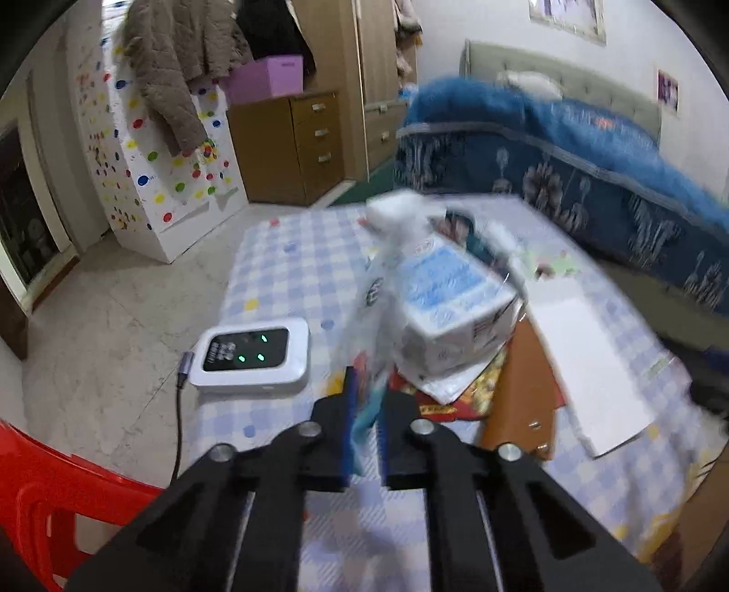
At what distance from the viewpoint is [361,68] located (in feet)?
3.543

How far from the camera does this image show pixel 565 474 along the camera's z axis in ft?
0.401

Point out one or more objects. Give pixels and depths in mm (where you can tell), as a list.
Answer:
- white cabinet (173, 181): 981 mm
- lilac storage box (269, 77): 901 mm
- tall wooden wardrobe (377, 68): 1211 mm
- red plastic chair (54, 491)
- brown quilted jacket (178, 68)
- white wall (479, 22)

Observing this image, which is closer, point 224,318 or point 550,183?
point 224,318

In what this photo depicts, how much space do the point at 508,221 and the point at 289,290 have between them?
11.94 inches

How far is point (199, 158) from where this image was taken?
1.060 m

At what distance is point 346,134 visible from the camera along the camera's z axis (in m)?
1.357

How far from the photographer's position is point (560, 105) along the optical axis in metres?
0.355

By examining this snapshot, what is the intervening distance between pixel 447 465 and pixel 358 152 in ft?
5.390

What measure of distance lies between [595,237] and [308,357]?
631 millimetres

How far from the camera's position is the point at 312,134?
1.165m

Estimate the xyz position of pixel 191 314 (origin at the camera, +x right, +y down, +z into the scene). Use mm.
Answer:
(-625, 24, 883)

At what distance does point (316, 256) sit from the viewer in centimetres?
30.3

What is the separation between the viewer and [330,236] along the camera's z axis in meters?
0.330

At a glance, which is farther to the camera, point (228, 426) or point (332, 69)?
point (332, 69)

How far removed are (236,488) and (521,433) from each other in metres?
0.149

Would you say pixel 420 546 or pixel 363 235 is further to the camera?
pixel 363 235

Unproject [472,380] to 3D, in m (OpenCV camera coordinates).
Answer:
(0.071, 0.047, 0.170)
